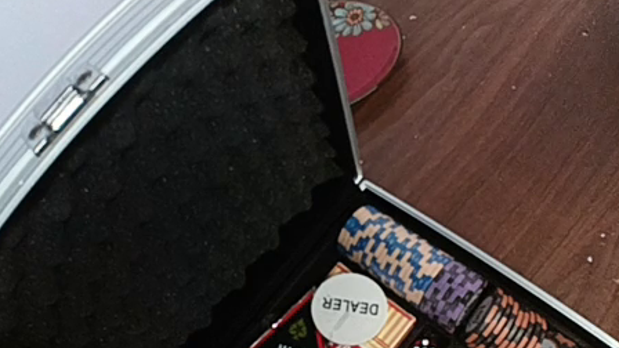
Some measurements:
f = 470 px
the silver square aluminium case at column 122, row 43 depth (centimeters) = 12
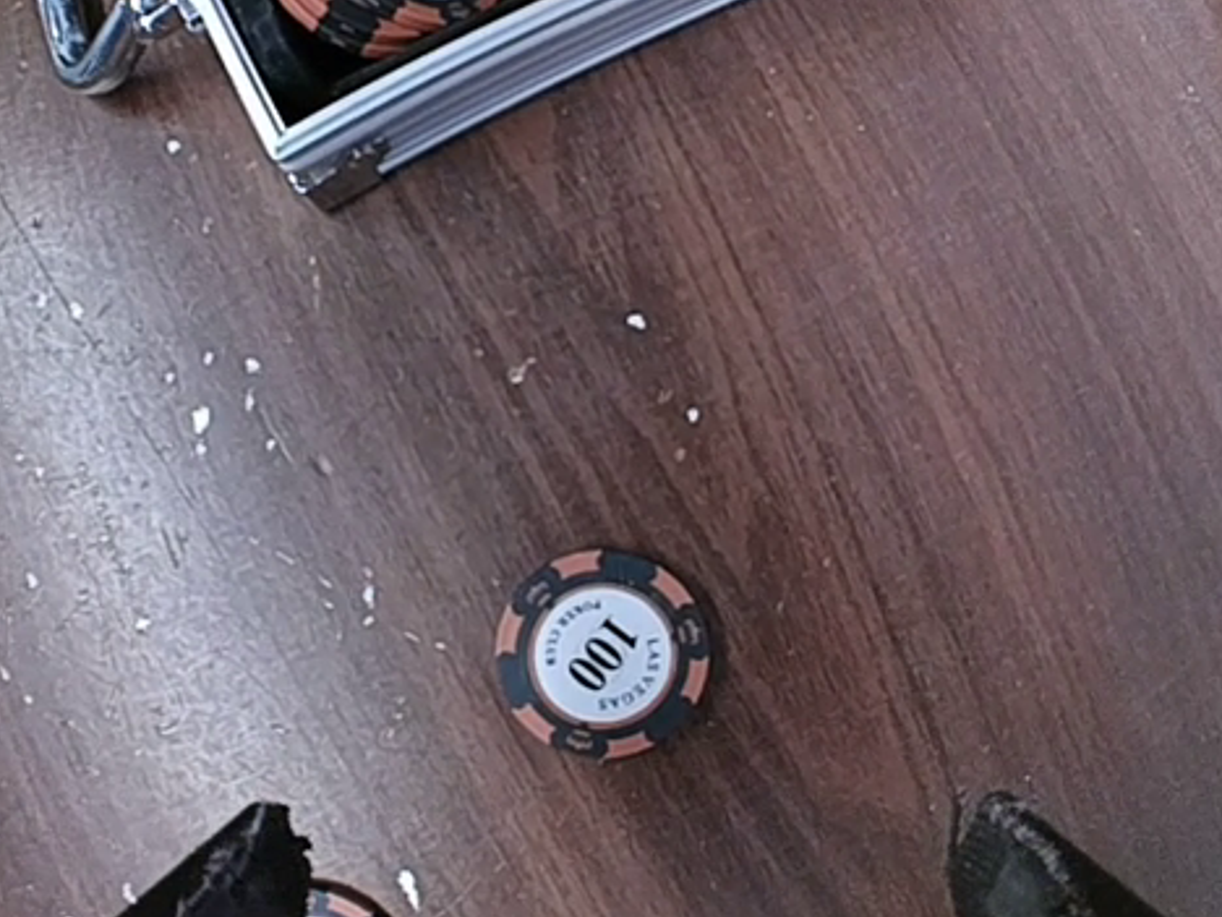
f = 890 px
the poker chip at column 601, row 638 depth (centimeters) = 16
